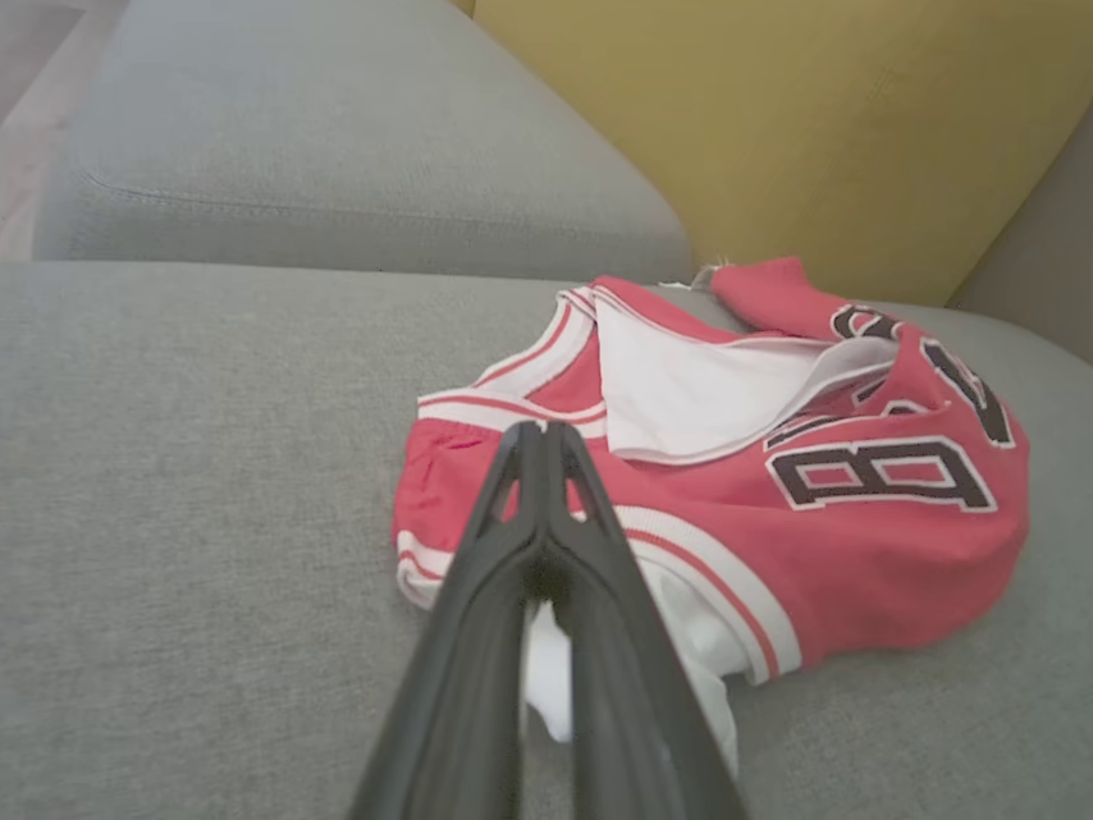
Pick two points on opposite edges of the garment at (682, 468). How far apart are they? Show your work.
Real size ≈ 20.3 cm
Endpoints: (485, 372), (979, 613)
Size in pixels = √((979 - 485)² + (613 - 372)²) = 550 px
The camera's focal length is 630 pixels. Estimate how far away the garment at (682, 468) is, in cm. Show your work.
Distance from the camera = focal length × real size / size in pixels = 630 × 20.3 / 550 = 23.3 cm
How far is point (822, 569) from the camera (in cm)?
17.6
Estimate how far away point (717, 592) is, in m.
0.159
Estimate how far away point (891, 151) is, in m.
0.543
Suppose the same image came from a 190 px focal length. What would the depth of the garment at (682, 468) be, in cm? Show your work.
Distance from the camera = focal length × real size / size in pixels = 190 × 20.3 / 550 = 7.0 cm
